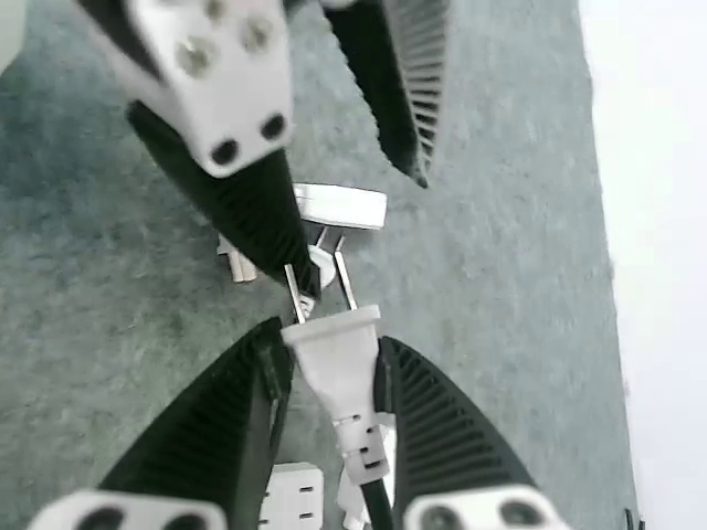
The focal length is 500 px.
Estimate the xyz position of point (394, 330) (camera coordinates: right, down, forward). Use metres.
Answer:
(0.020, 0.041, 0.316)

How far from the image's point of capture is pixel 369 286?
0.308 m

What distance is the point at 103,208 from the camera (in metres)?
0.222

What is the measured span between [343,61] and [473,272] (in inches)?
6.78

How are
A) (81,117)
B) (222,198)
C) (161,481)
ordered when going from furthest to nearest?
(81,117)
(222,198)
(161,481)

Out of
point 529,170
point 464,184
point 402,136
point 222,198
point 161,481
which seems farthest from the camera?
point 529,170

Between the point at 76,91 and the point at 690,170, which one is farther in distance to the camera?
the point at 690,170

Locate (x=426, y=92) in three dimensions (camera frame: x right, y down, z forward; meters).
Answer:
(0.016, -0.043, 0.125)

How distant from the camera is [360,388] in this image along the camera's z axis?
0.116 metres

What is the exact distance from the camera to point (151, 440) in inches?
3.34

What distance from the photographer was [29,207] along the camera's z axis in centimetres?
20.5

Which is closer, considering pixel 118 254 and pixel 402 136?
pixel 402 136

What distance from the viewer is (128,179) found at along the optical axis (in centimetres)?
23.0

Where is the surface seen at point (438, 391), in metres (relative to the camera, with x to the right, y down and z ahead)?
(0.015, 0.026, 0.103)

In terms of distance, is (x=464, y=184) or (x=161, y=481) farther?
(x=464, y=184)

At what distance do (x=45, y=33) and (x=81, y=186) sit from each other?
6.8 centimetres

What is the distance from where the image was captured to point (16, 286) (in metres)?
0.200

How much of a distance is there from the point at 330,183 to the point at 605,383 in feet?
1.106

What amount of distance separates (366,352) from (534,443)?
327mm

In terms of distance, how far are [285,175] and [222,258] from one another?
0.158m

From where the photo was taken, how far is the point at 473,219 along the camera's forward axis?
1.230 ft

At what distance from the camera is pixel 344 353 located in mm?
115

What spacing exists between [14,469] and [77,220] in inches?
4.04
